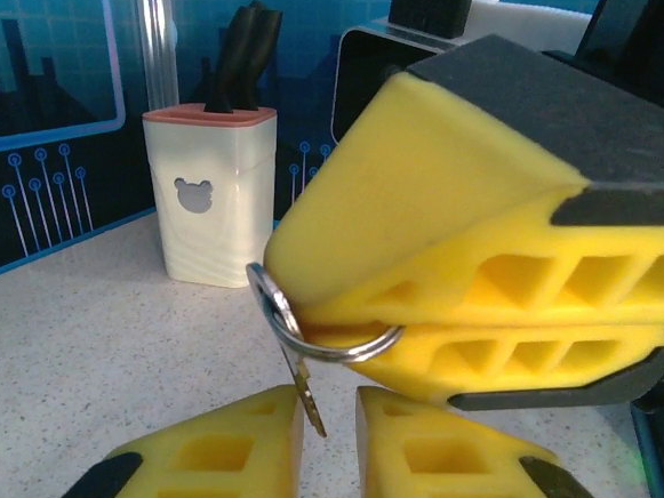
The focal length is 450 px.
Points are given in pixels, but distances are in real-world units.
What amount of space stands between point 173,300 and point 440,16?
465 mm

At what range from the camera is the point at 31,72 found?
0.581m

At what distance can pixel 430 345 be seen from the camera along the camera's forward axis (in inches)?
2.57

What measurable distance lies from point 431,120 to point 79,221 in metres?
0.757

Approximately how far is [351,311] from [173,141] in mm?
470

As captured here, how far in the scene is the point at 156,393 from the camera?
38.2cm

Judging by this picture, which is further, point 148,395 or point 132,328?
point 132,328

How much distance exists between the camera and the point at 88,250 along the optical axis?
62.5cm

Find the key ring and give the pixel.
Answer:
(274, 307)

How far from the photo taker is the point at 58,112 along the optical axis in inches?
24.68

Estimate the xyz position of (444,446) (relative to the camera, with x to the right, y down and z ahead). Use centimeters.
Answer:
(1.8, 3.1, 7.0)

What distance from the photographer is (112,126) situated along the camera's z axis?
715mm

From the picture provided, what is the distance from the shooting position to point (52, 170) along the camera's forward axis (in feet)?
2.085

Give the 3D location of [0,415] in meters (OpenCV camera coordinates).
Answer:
(-0.267, 0.134, 0.350)

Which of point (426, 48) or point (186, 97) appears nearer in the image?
point (426, 48)

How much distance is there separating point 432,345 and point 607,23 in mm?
82

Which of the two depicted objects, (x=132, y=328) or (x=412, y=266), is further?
(x=132, y=328)

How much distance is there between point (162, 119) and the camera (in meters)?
0.472
